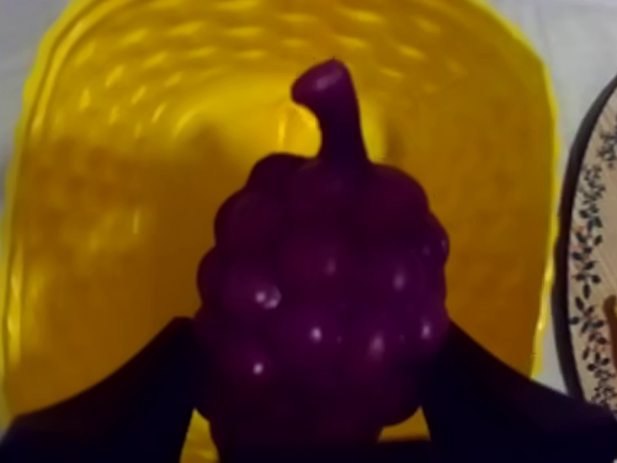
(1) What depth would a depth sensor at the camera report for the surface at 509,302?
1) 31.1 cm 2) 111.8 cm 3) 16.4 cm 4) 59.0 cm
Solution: 3
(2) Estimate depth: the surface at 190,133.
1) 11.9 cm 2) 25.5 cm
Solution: 2
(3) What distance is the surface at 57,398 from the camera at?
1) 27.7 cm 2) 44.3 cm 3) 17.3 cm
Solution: 3
